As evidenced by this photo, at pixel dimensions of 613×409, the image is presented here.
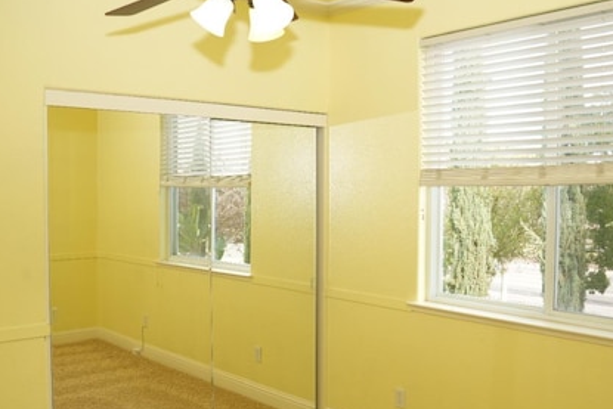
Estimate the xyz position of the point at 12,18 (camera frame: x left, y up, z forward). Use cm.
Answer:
(134, 85, 289)

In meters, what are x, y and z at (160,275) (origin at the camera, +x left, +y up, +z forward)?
(0.81, -0.39, 3.46)

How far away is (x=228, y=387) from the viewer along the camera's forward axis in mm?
3900

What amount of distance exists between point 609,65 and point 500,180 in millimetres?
724

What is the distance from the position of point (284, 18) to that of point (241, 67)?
178cm

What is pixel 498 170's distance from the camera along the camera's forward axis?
3134 mm

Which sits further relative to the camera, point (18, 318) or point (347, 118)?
point (347, 118)

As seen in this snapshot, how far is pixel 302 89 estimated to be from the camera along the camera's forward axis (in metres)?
3.90

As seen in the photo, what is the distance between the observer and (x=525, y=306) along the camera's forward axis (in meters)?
3.15

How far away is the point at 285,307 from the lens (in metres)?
4.02

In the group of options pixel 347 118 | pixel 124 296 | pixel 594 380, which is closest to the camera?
pixel 594 380

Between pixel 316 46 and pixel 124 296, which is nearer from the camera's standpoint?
pixel 124 296

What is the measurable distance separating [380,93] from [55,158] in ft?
6.01

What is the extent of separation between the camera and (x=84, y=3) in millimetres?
3075

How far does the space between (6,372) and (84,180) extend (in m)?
0.97

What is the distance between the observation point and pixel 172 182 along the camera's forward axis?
352 cm

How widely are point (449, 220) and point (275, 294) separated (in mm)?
1217

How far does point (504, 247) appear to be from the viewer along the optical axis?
10.6 ft

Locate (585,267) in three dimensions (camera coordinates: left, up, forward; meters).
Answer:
(-1.31, -0.30, 2.90)

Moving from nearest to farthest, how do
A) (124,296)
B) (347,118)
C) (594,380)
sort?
(594,380) → (124,296) → (347,118)

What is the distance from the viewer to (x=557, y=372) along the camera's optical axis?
9.46ft

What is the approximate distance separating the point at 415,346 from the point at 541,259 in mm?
882

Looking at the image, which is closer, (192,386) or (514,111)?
(514,111)
